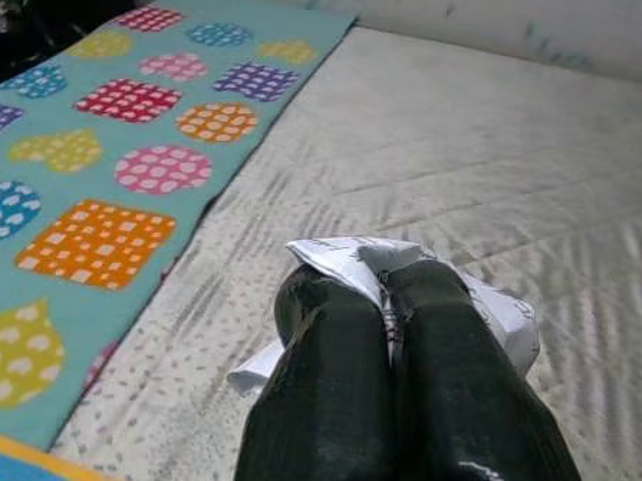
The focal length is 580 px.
[request] From the camera, how far is the surface at <259, 440> (mm)?
[reply] ~63 mm
[request] From where the camera stands, is the surface at <216, 366> or the surface at <447, 386> closer?
[reply] The surface at <447, 386>
[request] Estimate how far the surface at <223, 422> lies from the surface at <197, 247> in the physical scene. Report lengths in mm.
[reply] ~245 mm
